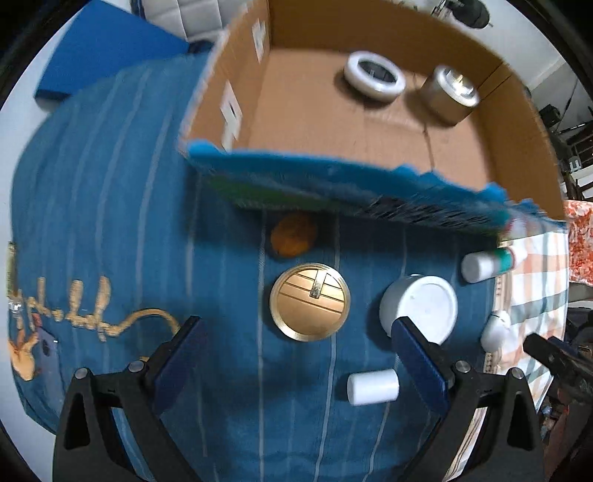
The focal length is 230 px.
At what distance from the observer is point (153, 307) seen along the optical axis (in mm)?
210

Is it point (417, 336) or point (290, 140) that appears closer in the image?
point (417, 336)

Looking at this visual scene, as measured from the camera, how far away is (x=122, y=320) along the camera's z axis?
207 mm

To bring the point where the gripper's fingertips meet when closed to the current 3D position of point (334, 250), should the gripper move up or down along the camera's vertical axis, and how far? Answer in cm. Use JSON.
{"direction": "up", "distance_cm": 3.6}

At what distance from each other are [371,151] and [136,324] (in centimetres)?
32.6

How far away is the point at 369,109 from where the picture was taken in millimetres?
221

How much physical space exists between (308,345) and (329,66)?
0.341 meters

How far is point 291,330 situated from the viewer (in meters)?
0.193

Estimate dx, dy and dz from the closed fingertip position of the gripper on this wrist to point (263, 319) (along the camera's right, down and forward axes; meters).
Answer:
(-0.031, 0.029, 0.081)

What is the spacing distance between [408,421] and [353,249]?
0.750ft

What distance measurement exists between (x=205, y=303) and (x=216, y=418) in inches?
5.44

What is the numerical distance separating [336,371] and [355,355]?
1.02 inches

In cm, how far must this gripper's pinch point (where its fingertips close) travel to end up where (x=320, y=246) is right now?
9.8

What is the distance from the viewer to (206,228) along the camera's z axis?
0.222 m

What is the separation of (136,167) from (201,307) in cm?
20.2

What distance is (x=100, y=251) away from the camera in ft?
0.697

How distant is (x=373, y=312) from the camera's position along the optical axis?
0.700 feet

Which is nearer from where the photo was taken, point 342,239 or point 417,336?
point 417,336

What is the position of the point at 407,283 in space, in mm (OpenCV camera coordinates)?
(100, 28, 186)

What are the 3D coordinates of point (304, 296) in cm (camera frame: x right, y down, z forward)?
(0.7, 3.8, 19.5)

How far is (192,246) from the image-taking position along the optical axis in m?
0.219

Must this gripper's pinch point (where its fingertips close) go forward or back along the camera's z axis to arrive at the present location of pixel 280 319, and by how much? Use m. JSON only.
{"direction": "forward", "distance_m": 0.063}

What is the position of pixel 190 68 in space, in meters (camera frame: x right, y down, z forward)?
(-0.172, -0.298, 0.250)

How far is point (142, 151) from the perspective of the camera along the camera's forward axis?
0.232 metres
